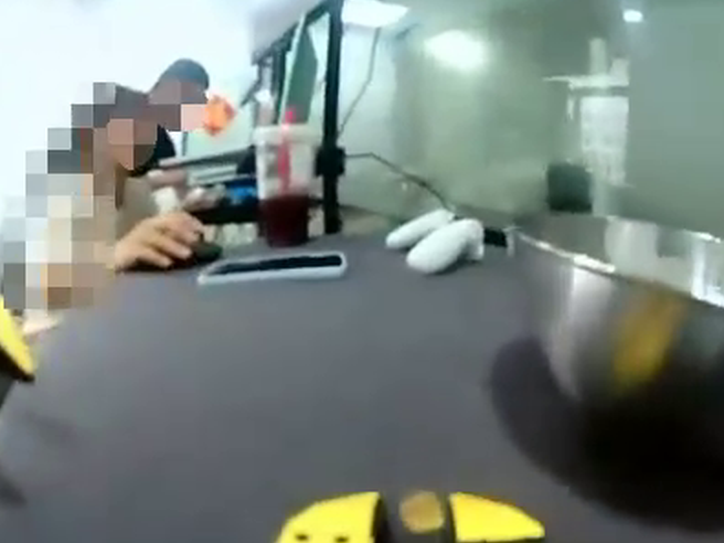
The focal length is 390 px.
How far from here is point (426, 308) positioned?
12.29 inches

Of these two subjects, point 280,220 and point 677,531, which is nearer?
point 677,531

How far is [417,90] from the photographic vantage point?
3.060ft

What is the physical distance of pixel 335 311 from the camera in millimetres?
310

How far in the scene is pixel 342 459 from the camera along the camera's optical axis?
0.14 meters

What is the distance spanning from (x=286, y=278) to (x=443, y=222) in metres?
0.25

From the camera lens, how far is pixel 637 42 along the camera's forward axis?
386 mm

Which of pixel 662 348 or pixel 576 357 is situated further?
pixel 576 357

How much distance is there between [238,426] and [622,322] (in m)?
0.16

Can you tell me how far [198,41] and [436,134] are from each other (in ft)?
8.91

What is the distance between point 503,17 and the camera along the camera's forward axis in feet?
2.02

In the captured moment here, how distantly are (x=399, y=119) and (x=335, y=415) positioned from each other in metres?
1.00

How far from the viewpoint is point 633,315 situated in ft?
0.27

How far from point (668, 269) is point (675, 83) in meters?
0.39

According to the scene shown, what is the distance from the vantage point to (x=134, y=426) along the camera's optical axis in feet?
0.53

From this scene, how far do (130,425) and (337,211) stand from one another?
2.427 ft

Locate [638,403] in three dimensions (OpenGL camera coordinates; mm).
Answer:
(85, -39, -91)

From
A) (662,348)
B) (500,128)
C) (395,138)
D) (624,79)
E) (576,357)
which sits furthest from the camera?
(395,138)

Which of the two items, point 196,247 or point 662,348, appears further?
point 196,247

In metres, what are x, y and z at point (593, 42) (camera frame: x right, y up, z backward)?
(0.346, 0.385, -0.456)

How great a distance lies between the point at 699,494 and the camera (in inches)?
3.53

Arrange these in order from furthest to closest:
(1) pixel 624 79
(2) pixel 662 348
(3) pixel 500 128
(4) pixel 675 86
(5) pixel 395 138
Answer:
1. (5) pixel 395 138
2. (3) pixel 500 128
3. (1) pixel 624 79
4. (4) pixel 675 86
5. (2) pixel 662 348

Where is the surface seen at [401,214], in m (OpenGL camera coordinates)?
(0.111, 0.164, -1.101)
